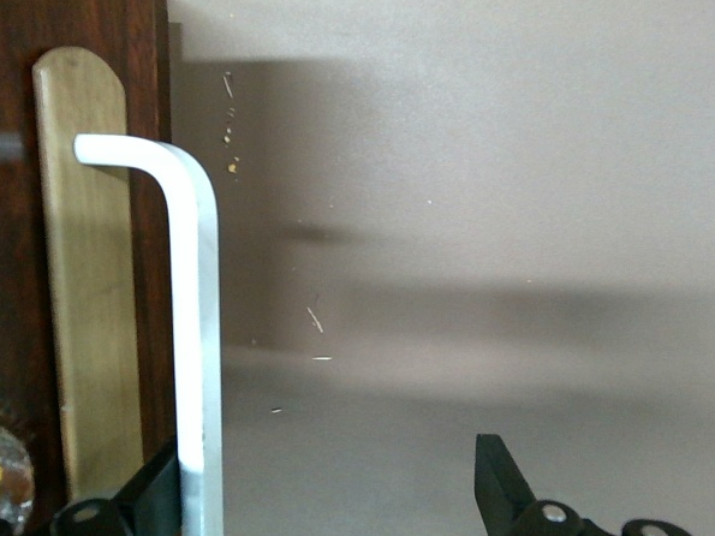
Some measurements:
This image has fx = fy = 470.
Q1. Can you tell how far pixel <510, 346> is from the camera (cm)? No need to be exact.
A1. 26 cm.

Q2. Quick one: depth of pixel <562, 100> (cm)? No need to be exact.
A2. 23 cm.

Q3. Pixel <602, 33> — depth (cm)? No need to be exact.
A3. 22 cm.

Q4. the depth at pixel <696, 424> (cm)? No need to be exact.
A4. 25 cm.

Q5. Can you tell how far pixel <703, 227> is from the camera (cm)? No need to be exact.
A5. 23 cm.

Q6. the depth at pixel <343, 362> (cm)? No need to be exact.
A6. 28 cm.

